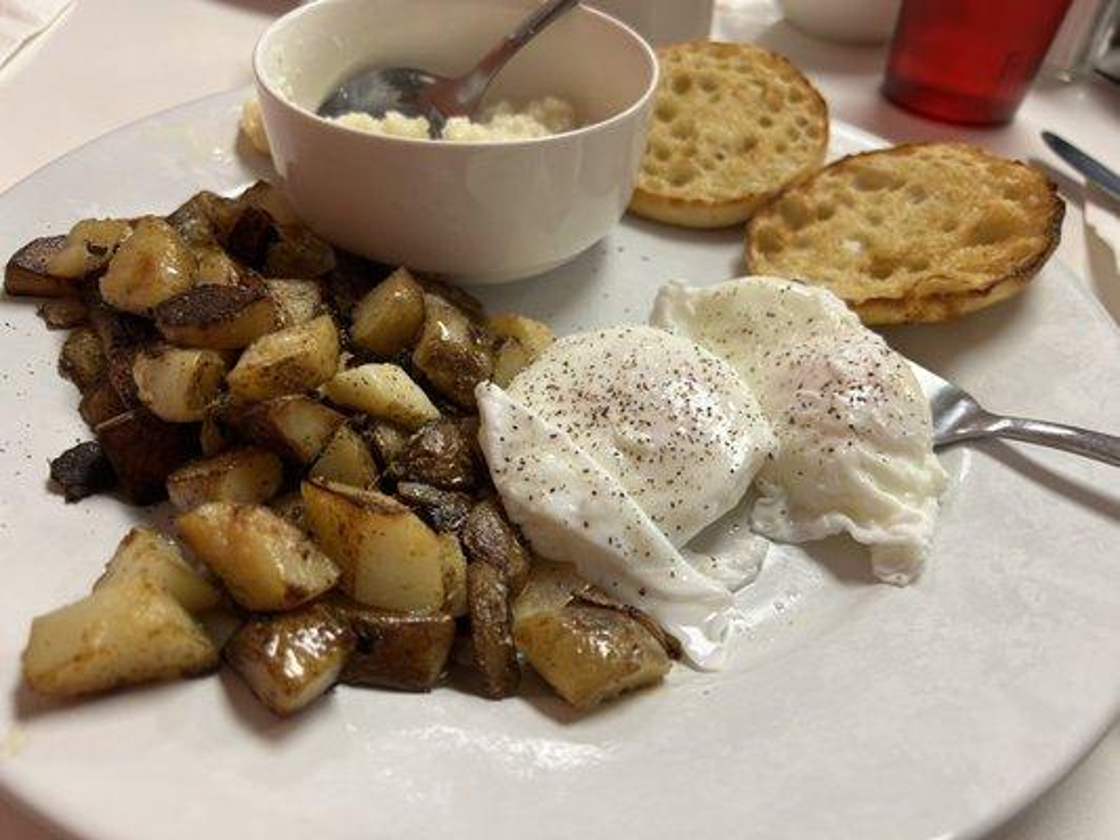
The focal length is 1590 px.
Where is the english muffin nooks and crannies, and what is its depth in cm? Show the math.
Pixel: (910, 232)
Opposite edges: (747, 240), (1058, 223)
Span in pixels = √((1058 − 747)² + (240 − 223)²) = 311 px
True span ≈ 9.2 cm
Depth = focal length × true span ÷ span in pixels = 1590 × 9.2 ÷ 311 = 47.0 cm
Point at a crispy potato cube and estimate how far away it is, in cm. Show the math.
Pixel: (114, 643)
Opposite edges: (24, 656), (202, 631)
Span in pixels = √((202 − 24)² + (656 − 631)²) = 180 px
True span ≈ 3.5 cm
Depth = focal length × true span ÷ span in pixels = 1590 × 3.5 ÷ 180 = 30.9 cm
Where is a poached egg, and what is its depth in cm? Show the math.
Pixel: (822, 416)
Opposite edges: (730, 282), (921, 565)
Span in pixels = √((921 − 730)² + (565 − 282)²) = 341 px
True span ≈ 8.5 cm
Depth = focal length × true span ÷ span in pixels = 1590 × 8.5 ÷ 341 = 39.6 cm
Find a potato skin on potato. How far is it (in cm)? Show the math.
Pixel: (492, 631)
Opposite edges: (482, 563), (501, 698)
Span in pixels = √((501 − 482)² + (698 − 563)²) = 136 px
True span ≈ 2.9 cm
Depth = focal length × true span ÷ span in pixels = 1590 × 2.9 ÷ 136 = 33.9 cm
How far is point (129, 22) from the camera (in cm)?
60.6
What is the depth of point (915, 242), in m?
0.467
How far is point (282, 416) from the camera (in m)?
0.356
